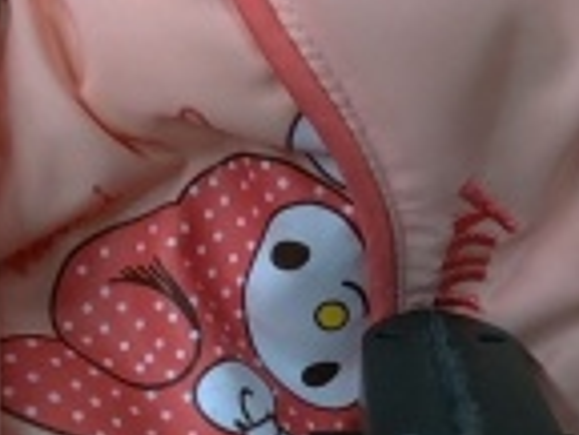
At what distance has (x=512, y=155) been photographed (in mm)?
102

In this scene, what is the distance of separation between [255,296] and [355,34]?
0.119 ft

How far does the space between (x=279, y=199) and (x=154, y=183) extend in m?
0.02

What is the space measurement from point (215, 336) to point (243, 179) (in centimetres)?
2.0

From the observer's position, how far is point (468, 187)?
0.10 metres

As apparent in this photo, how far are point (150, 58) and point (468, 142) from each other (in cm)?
3.6

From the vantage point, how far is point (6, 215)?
102mm

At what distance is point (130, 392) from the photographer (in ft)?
0.36

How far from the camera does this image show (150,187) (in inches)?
4.35

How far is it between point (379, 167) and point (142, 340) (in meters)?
0.04

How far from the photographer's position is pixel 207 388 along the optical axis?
11.1cm

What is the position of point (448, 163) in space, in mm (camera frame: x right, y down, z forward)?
(18, -6, 99)

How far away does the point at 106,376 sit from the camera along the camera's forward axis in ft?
0.36

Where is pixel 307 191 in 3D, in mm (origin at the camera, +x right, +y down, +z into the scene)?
(2, -3, 110)

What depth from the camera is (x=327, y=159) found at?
0.11 metres

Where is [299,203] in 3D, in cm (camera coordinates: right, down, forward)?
(0.1, -0.2, 11.0)

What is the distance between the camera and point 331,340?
0.374ft

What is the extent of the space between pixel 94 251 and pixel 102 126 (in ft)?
0.06
